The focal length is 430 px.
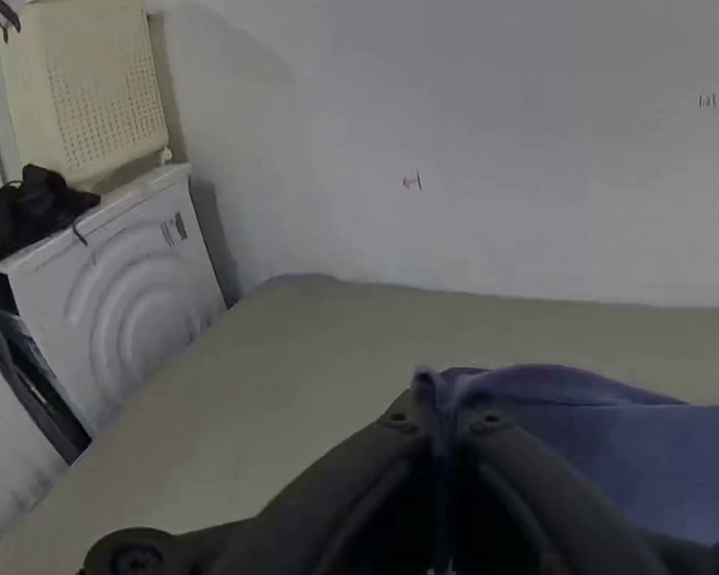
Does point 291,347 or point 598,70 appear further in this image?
point 291,347

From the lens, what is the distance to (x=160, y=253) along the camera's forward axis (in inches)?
40.64

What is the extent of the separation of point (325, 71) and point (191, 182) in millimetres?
596

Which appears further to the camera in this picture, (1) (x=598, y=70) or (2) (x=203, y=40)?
(2) (x=203, y=40)

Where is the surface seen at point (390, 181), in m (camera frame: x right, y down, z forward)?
(0.068, -0.246, 0.973)

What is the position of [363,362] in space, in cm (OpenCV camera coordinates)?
(0.6, 15.1, 86.5)

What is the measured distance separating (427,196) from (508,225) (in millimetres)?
199

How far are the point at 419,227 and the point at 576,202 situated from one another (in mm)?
371

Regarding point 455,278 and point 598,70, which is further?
point 455,278

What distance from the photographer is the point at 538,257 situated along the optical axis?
0.92 meters

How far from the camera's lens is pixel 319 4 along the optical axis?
0.81 metres

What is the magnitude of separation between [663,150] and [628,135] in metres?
0.08

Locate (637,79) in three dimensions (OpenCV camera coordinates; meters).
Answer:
(0.522, -0.390, 0.626)

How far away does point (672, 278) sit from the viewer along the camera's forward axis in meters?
0.81

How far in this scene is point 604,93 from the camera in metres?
0.67

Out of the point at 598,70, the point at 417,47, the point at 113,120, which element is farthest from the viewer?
the point at 113,120

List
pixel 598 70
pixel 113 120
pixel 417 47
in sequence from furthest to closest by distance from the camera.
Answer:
pixel 113 120 → pixel 417 47 → pixel 598 70

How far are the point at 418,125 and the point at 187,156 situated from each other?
2.406ft

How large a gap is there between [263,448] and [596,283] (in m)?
0.79

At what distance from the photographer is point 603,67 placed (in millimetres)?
645

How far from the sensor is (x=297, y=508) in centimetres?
7.0

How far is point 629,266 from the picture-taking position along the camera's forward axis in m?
0.84

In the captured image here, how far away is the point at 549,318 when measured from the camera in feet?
2.88
